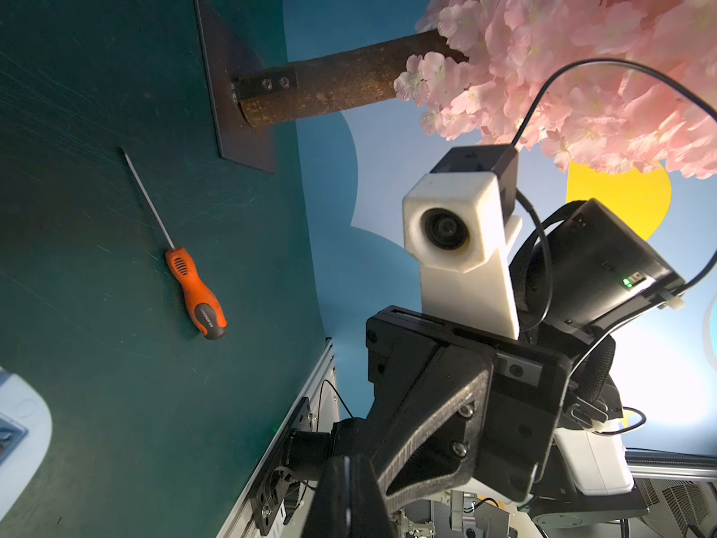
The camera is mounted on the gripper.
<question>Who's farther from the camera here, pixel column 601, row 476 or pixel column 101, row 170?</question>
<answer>Pixel column 601, row 476.</answer>
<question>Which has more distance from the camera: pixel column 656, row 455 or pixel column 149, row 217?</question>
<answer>Pixel column 656, row 455.</answer>
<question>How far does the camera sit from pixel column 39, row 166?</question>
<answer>16.4 cm.</answer>
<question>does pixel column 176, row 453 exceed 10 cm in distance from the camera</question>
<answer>Yes.</answer>
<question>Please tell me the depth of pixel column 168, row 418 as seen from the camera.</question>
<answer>23.3 cm.</answer>
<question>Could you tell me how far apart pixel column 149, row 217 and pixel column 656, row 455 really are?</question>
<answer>99.4 cm.</answer>
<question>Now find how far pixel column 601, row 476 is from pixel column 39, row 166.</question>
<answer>50.6 cm.</answer>
